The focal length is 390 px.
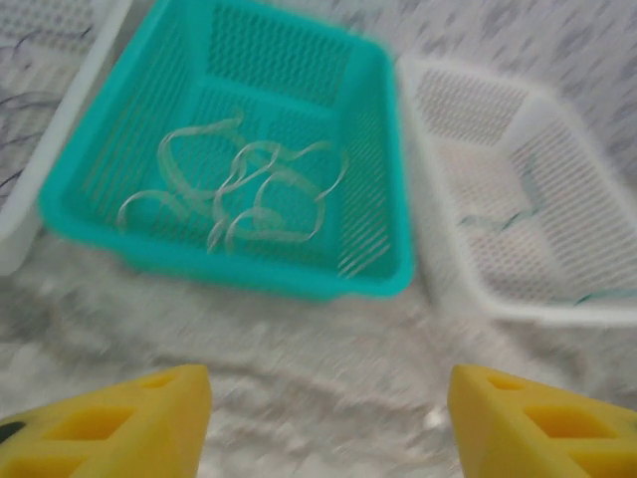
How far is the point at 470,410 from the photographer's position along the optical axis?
0.267 feet

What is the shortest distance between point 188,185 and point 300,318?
179 mm

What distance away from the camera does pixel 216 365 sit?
322mm

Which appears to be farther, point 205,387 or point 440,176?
point 440,176

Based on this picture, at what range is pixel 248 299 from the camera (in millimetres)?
361

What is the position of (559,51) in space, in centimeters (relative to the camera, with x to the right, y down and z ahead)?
(32.0, -25.4, 52.2)

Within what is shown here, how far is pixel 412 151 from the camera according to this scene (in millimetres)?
423

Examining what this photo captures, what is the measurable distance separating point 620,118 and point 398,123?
0.466m

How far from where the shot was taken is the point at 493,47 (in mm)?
514

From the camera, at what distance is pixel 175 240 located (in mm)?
367

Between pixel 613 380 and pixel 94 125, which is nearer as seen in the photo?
pixel 94 125

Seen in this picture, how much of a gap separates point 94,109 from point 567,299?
1.750 ft

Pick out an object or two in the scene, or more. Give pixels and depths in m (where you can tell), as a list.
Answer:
- green cable (498, 219)
- teal basket (388, 199): 0.347 m

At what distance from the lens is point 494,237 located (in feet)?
1.623

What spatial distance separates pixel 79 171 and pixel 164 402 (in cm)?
25.1

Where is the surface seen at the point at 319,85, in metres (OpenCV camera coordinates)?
(-0.004, -0.201, 0.507)

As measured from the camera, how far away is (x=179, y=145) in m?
0.428

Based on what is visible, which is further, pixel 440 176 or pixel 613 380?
pixel 613 380
